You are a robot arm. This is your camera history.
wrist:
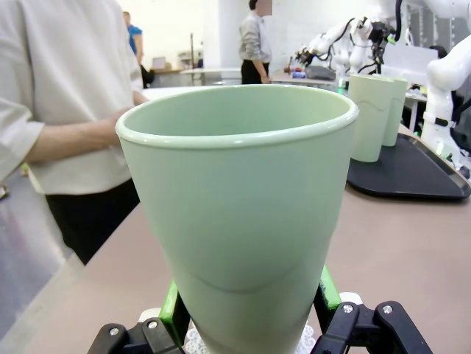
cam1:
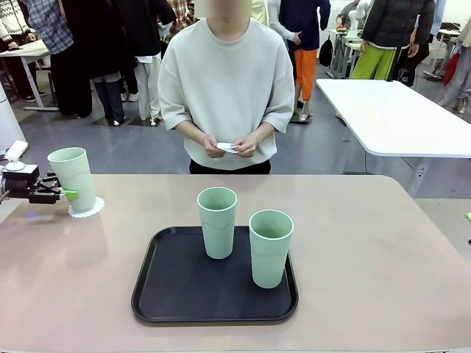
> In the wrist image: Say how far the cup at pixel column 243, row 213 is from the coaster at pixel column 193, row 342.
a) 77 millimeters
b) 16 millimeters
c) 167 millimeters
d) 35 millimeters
c
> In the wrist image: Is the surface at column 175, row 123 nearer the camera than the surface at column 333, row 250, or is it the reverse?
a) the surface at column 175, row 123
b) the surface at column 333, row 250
a
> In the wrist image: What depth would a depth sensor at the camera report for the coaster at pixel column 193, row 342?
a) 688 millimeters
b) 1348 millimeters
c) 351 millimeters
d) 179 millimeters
d
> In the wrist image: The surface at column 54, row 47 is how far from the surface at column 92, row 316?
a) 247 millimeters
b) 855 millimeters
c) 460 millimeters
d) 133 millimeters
c
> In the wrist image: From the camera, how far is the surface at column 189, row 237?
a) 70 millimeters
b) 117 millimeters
a
